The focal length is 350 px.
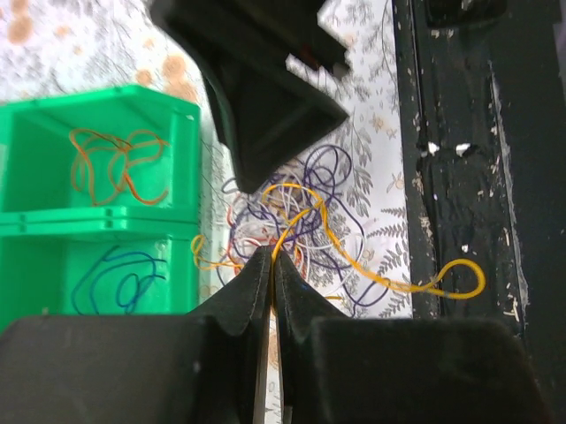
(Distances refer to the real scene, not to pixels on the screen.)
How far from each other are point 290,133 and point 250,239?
0.180m

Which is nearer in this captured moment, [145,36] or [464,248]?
[464,248]

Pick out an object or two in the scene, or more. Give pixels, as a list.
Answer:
- yellow cable (380, 276)

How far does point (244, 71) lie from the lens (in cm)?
14.8

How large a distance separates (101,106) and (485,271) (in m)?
0.383

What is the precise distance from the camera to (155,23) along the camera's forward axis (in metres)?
0.119

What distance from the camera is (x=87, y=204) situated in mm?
384

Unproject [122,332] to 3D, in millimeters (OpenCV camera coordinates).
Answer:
(-15, 11, 33)

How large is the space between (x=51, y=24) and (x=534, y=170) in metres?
0.577

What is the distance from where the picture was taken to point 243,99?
0.160m

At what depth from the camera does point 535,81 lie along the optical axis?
31.3 cm

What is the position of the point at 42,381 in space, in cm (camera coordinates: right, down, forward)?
(-2.0, 1.5, 3.0)

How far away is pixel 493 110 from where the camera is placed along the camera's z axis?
1.048ft

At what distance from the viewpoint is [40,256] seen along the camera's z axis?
349mm

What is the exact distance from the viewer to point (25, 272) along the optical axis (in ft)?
1.090

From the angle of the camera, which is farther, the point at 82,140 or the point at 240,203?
the point at 82,140

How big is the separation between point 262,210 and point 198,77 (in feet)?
0.562

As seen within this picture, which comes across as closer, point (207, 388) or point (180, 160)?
point (207, 388)
